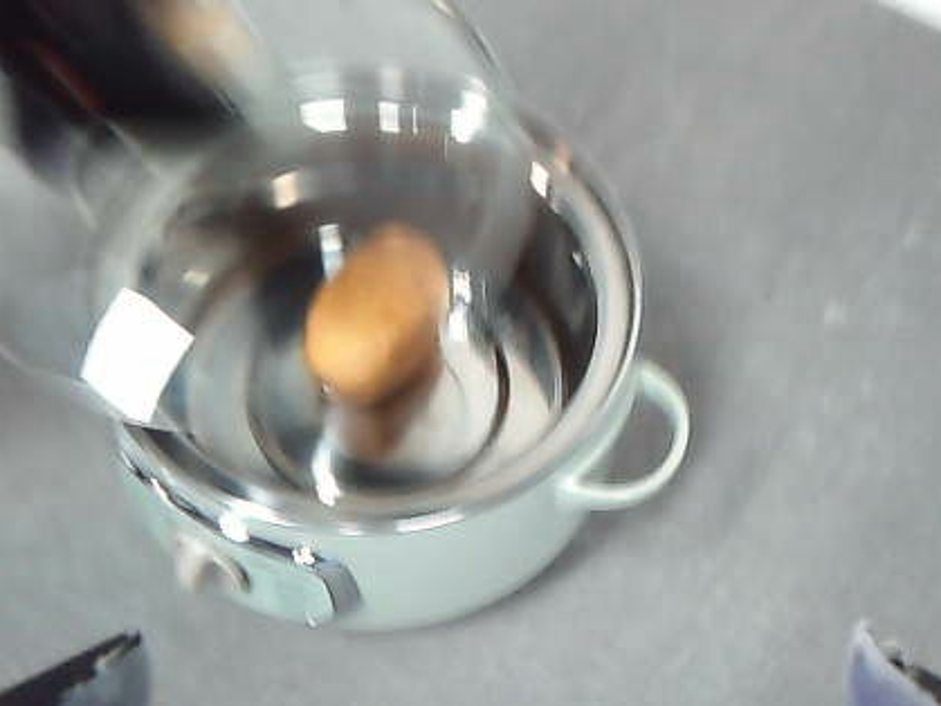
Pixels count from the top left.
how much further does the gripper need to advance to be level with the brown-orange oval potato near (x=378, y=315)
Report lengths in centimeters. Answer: 34.1 cm.
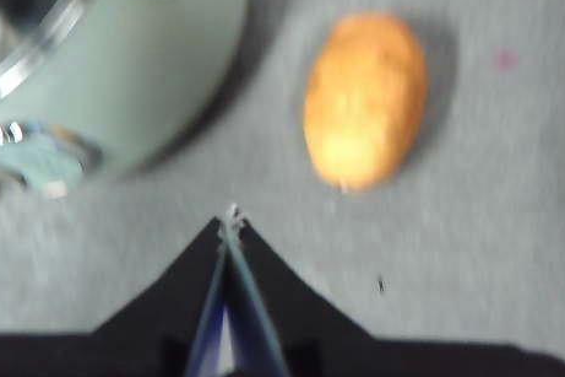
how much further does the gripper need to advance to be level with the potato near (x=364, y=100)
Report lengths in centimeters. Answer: 13.2 cm.
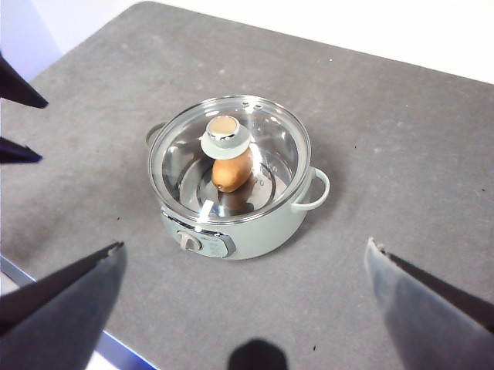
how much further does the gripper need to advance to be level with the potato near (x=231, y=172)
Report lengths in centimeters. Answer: 38.7 cm.
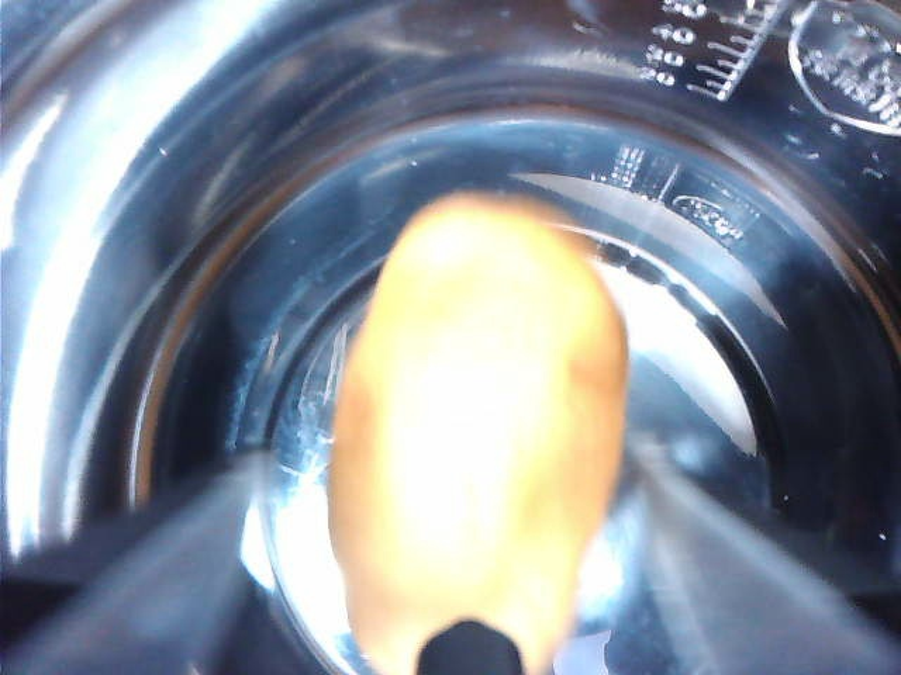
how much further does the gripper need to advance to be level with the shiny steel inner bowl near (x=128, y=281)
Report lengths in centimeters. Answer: 1.4 cm.
